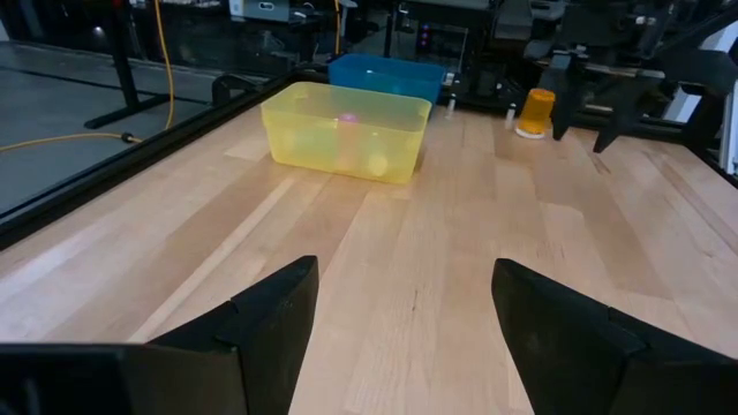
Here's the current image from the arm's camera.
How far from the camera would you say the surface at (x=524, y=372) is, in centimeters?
9 centimeters

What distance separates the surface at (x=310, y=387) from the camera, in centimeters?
23 centimeters

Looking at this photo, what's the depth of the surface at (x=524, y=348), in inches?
3 inches

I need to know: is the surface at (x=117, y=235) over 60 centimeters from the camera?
no

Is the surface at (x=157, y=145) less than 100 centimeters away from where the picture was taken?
yes

